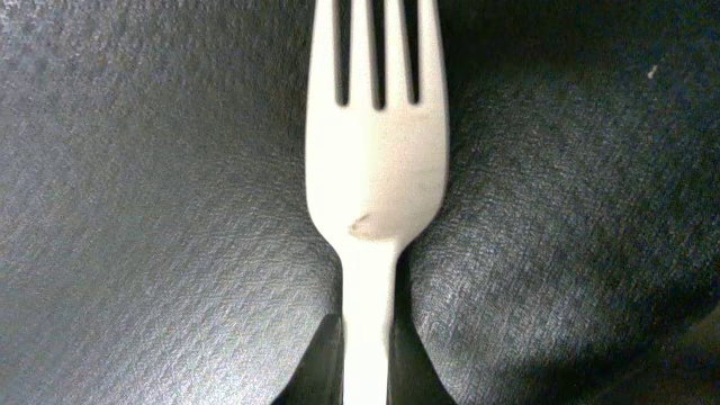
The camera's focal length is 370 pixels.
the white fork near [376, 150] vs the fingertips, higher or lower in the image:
higher
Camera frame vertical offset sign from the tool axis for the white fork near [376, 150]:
up
